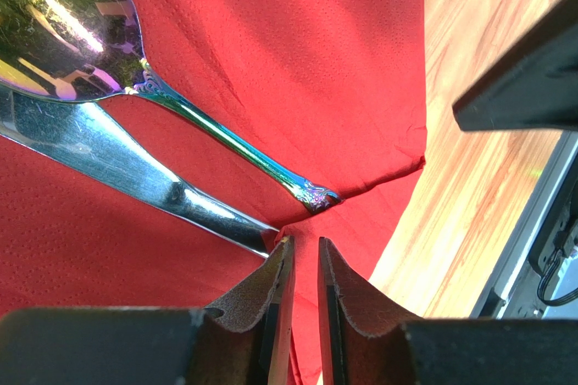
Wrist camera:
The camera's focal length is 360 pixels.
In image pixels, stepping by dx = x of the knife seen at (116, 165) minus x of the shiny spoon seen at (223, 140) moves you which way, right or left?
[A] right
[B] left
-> B
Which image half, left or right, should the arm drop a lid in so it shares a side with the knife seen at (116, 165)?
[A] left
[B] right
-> A
